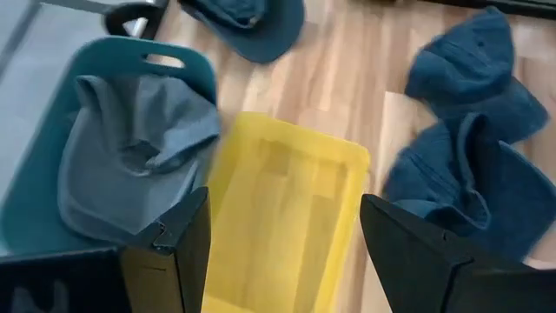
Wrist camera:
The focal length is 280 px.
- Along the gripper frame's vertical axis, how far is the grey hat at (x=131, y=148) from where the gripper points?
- The gripper's vertical error to the grey hat at (x=131, y=148), expressed in its own frame, is 0.059 metres down.
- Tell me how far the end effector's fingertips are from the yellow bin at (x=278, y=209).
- The distance from the fingertips to the yellow bin at (x=278, y=209) is 0.307 metres.
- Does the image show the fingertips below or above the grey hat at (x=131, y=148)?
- In the image, the fingertips are below the grey hat at (x=131, y=148).
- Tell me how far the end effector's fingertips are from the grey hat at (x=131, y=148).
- The distance from the fingertips to the grey hat at (x=131, y=148) is 0.340 metres.
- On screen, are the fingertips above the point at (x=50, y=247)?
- Yes.
